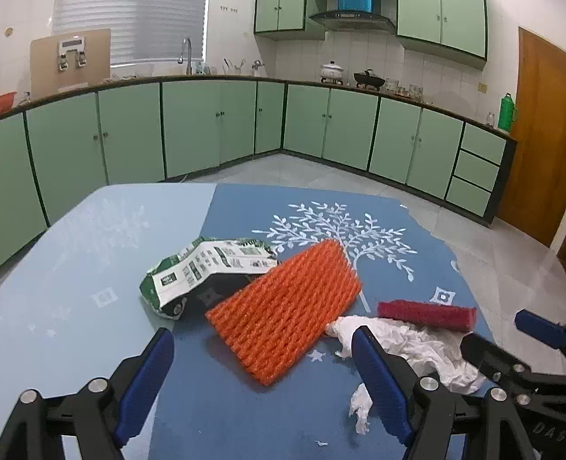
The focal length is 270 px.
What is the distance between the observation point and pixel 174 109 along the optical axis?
61.22 inches

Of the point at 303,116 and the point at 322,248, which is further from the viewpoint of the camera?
the point at 303,116

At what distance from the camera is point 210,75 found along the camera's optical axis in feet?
5.467

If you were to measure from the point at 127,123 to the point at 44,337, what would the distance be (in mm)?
1555

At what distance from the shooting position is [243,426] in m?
0.131

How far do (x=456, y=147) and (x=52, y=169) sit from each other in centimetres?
266.8

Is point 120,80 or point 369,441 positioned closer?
point 369,441

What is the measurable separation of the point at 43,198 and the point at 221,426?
1567 millimetres

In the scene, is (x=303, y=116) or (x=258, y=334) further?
(x=303, y=116)

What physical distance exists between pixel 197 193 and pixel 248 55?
2.759 meters

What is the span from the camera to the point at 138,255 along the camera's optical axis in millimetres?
269

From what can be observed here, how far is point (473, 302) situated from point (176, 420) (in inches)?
12.02

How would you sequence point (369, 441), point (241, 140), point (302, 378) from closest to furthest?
point (369, 441)
point (302, 378)
point (241, 140)

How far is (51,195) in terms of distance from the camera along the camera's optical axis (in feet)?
3.475

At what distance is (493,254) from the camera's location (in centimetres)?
139.1

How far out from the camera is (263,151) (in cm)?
248.8

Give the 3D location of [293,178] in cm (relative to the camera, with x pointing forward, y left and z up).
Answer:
(205.6, -8.0, 39.7)

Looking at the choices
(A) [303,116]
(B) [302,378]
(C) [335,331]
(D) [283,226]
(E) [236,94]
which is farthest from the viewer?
(A) [303,116]

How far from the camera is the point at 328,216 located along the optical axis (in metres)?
0.385

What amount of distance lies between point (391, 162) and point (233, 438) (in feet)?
7.548

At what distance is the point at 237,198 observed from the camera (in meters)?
0.411

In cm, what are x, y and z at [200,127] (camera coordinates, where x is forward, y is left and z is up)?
(178.2, 57.5, 75.3)

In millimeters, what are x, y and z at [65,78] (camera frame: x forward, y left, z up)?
(1003, 1237, 952)
